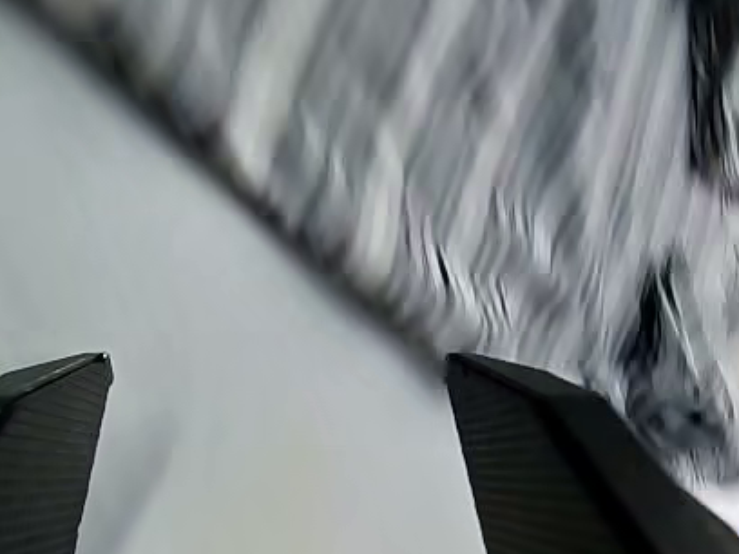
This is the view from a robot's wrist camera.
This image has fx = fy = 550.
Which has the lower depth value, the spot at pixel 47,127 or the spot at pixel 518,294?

The spot at pixel 47,127

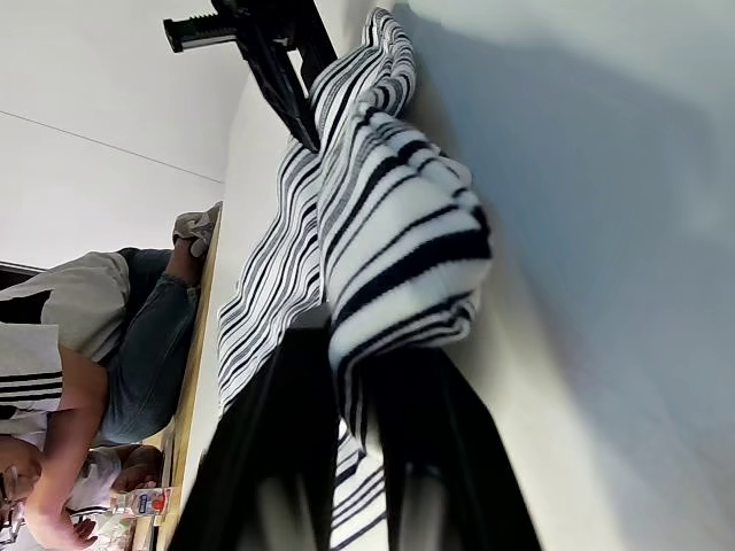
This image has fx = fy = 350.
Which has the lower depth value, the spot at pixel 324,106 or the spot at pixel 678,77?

The spot at pixel 678,77

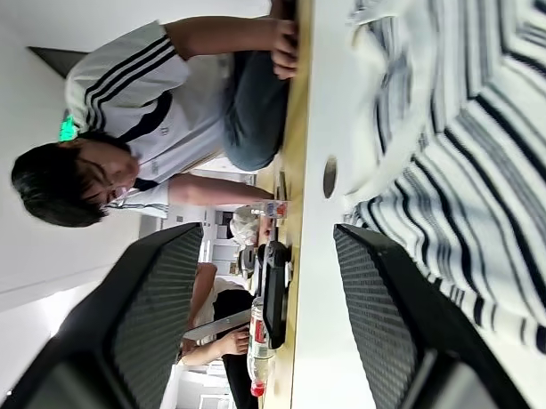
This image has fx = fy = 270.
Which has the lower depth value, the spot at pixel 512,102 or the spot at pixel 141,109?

The spot at pixel 512,102

